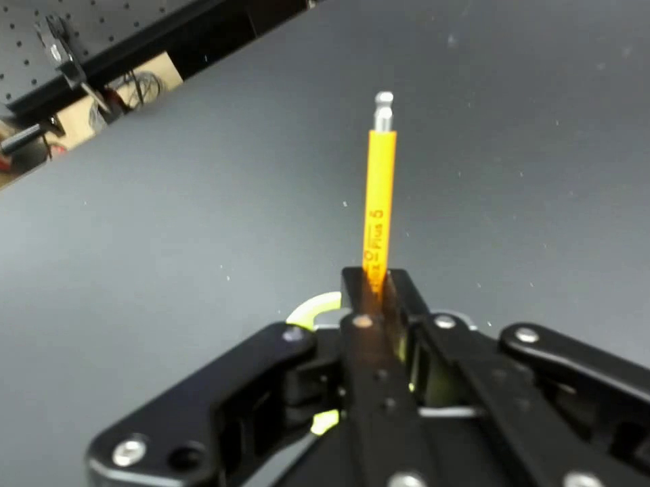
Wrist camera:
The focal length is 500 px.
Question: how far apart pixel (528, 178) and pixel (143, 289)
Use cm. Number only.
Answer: 34.4

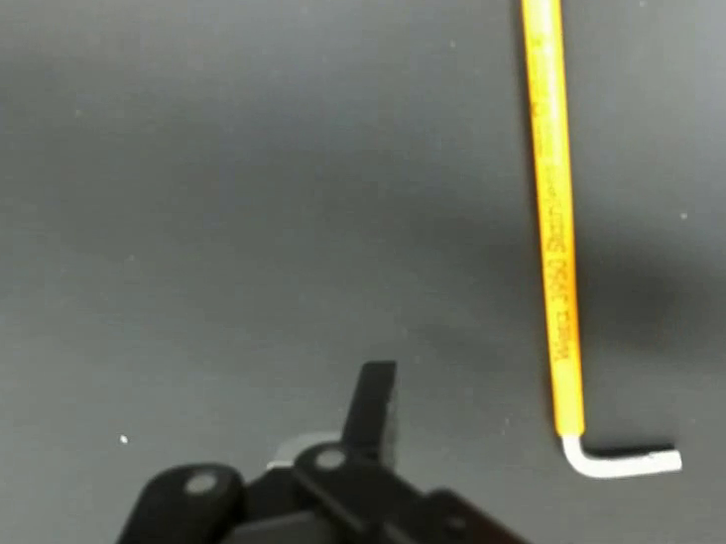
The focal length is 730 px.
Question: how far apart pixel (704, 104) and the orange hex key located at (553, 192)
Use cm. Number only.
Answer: 4.0

